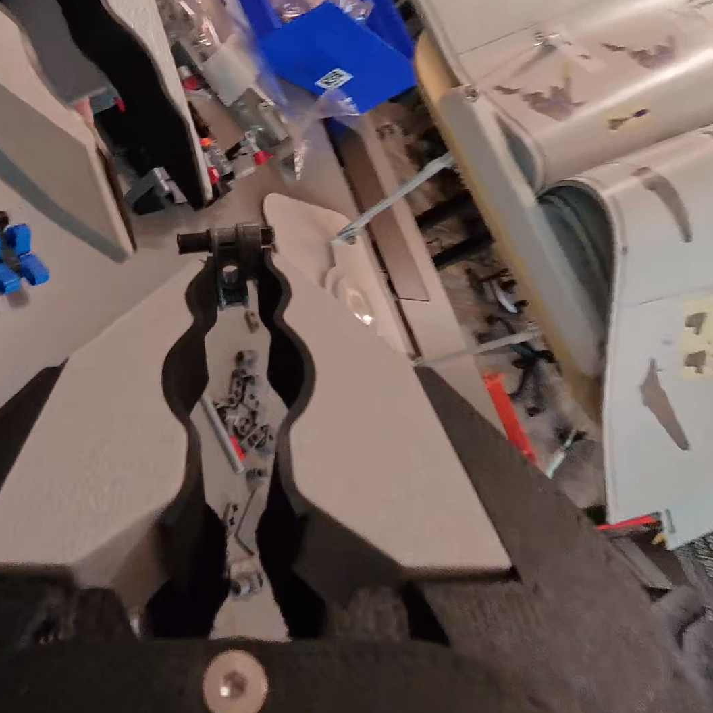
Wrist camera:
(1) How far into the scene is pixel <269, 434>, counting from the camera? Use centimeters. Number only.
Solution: 34.1
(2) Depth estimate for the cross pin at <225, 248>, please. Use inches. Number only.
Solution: 5.0
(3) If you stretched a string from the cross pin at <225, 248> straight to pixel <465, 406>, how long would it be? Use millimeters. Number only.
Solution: 68
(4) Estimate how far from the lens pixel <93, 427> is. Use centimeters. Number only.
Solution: 7.6
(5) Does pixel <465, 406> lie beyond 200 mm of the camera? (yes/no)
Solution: No
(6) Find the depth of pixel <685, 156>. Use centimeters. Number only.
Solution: 38.3
